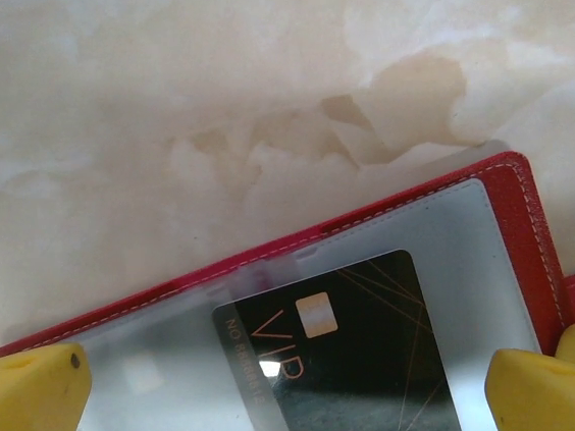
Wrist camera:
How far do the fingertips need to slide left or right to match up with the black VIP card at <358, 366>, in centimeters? right 1.9 cm
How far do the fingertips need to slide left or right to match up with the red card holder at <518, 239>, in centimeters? right 6.3 cm
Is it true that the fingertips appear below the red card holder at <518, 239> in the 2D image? yes
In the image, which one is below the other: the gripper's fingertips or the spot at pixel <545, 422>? the spot at pixel <545, 422>
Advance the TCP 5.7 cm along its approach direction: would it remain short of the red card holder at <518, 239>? no
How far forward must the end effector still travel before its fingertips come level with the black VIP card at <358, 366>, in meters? 0.011 m
